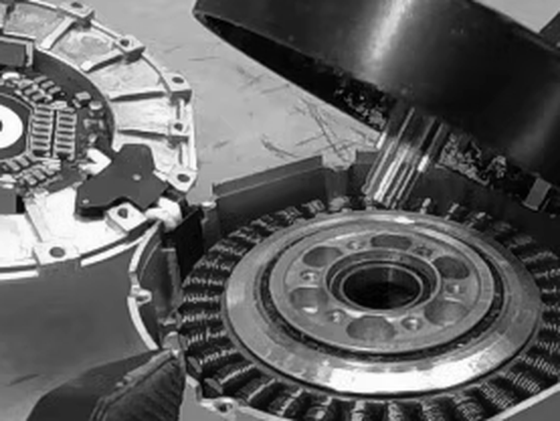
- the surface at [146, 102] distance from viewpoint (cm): 19.3
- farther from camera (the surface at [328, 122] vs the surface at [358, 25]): surface at [328, 122]
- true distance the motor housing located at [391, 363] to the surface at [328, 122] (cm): 15.1
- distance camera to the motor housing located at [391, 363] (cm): 13.0
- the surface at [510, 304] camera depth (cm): 14.2
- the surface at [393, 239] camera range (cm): 16.3
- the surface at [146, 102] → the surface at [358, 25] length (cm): 8.3
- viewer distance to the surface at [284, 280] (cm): 15.0
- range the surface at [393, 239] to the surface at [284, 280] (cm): 2.7
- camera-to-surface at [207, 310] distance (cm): 14.8
